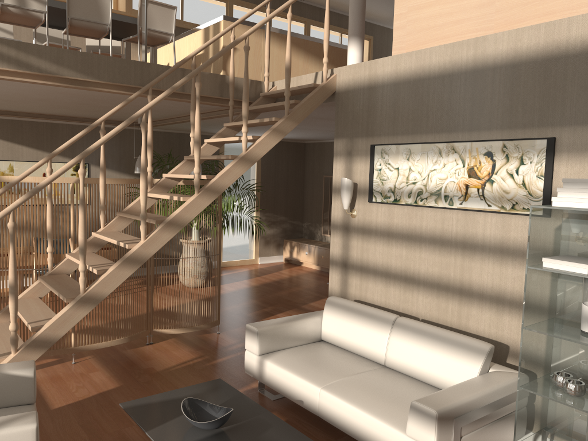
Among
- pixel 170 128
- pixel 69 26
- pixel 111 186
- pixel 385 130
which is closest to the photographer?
pixel 385 130

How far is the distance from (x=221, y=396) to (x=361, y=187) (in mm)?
2112

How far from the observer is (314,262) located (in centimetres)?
927

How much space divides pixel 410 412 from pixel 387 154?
2162 millimetres

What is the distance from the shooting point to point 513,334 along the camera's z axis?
3357 millimetres

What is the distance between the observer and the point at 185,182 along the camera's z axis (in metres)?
5.01

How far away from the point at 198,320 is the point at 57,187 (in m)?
2.35

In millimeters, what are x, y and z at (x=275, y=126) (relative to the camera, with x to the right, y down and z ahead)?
(-157, -796, 4291)

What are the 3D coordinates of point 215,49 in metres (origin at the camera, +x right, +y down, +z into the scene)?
(-0.98, -2.13, 6.35)

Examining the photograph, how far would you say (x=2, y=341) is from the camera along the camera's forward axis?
139 inches

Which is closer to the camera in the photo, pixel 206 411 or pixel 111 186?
pixel 206 411

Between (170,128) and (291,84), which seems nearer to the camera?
(291,84)

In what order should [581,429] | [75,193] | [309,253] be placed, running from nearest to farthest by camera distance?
[581,429] → [75,193] → [309,253]

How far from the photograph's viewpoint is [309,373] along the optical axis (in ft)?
11.2

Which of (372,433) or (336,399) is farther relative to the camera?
(336,399)

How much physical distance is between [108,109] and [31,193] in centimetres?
361

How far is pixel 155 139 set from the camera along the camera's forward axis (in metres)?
8.34

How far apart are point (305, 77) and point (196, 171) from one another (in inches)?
68.5

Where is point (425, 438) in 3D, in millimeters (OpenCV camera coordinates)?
(664, 1097, 2564)

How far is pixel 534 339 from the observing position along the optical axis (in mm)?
2738

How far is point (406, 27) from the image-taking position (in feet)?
13.9

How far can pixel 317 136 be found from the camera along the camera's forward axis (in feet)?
29.3

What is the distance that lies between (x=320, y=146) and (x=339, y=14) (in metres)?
2.90
